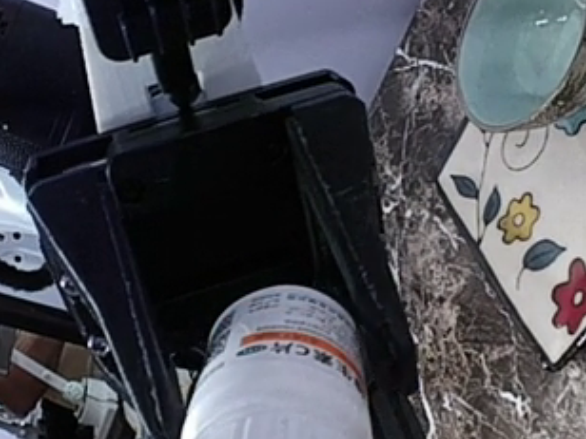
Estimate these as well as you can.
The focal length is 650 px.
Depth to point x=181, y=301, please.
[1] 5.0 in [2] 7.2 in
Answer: 2
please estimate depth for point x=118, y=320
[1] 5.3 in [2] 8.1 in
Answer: 1
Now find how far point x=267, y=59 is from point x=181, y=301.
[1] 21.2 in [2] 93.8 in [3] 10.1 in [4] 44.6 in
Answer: 1
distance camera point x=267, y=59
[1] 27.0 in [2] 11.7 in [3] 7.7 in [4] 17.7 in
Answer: 1
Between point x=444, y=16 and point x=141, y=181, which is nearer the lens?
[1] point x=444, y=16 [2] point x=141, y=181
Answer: 2
